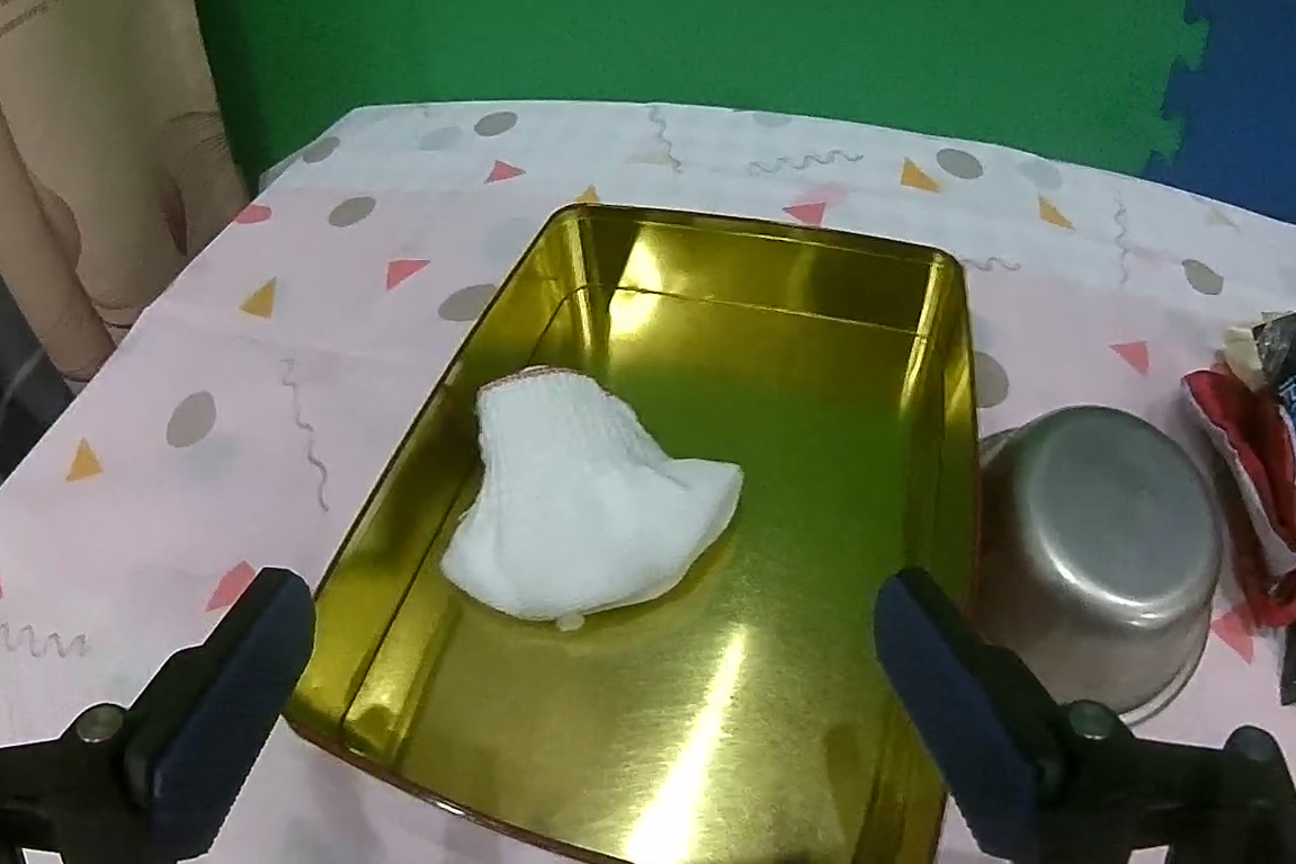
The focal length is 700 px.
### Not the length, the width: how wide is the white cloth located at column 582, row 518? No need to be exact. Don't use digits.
seven centimetres

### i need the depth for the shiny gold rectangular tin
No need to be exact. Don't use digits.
nineteen centimetres

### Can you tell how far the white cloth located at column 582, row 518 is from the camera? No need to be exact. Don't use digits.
twenty-one centimetres

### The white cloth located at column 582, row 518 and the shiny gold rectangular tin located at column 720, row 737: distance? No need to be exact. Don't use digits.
eight centimetres

